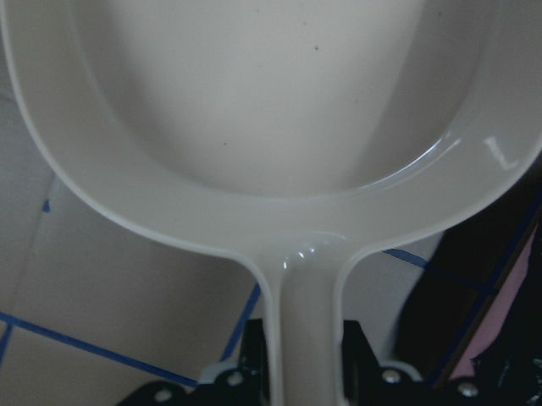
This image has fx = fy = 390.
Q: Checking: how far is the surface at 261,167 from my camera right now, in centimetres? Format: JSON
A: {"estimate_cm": 19.7}
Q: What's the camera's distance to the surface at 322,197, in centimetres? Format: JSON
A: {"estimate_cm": 19.6}
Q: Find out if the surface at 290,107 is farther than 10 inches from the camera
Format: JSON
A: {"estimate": false}
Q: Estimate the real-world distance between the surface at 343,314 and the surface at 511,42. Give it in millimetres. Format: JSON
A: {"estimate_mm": 333}
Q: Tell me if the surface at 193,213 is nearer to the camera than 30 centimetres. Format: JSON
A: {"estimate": true}
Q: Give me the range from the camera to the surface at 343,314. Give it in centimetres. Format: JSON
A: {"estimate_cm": 44.7}
